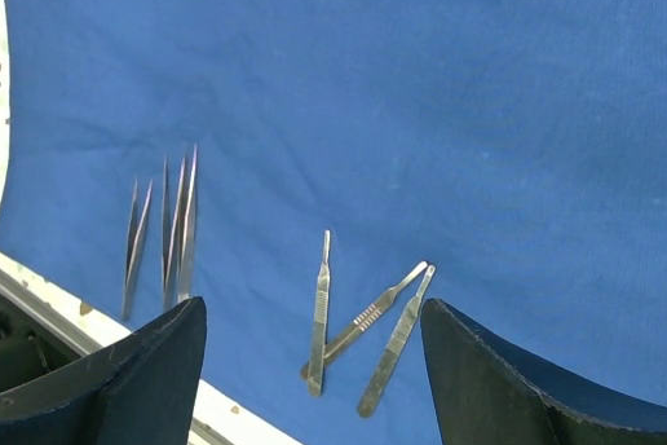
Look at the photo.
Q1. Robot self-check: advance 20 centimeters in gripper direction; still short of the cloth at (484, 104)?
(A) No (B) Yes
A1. A

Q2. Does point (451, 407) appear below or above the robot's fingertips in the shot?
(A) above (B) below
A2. B

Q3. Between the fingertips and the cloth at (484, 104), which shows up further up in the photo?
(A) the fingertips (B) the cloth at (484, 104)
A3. B

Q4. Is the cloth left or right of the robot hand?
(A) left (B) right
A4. B

